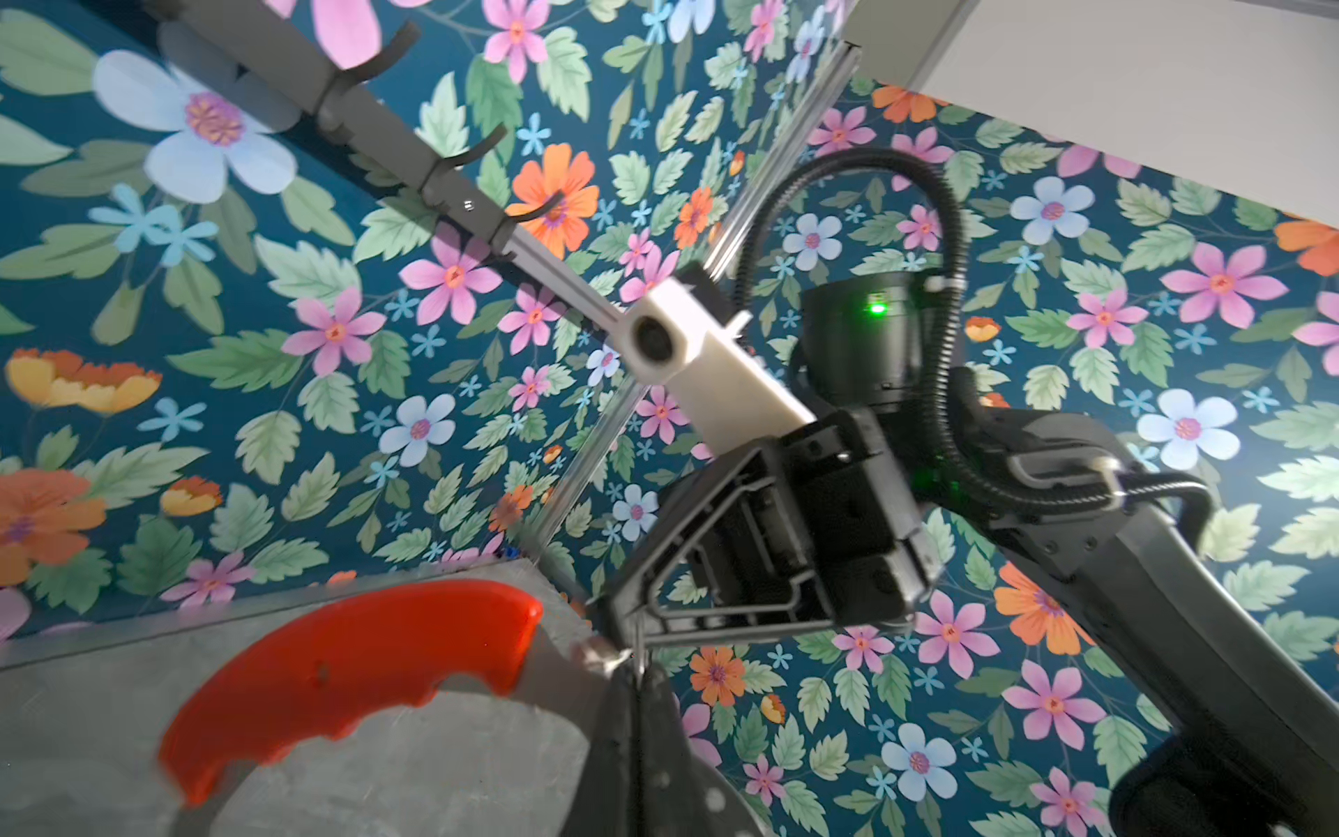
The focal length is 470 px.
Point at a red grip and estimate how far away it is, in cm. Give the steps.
Position in the image: (365, 655)
Edge pixels: (323, 607), (363, 717)
Apparent size = √((363 − 323)² + (717 − 607)²) = 117 px
Real size ≈ 2.6 cm
Distance from the camera = focal length × real size / apparent size = 470 × 2.6 / 117 = 10.4 cm
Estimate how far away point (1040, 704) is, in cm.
58.0
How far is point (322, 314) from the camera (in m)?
0.370
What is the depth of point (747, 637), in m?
0.155
